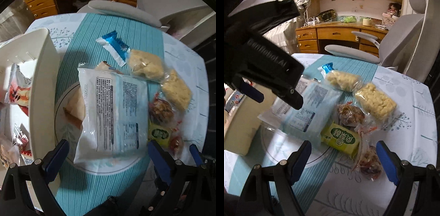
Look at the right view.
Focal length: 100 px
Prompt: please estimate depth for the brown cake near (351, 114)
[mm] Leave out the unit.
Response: 190

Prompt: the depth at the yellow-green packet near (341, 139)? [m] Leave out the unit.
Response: 0.157

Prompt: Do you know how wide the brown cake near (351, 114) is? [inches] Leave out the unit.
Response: 2.0

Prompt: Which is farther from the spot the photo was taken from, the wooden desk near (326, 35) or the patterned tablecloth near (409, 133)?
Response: wooden desk

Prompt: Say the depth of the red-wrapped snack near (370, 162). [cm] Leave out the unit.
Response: 14.3

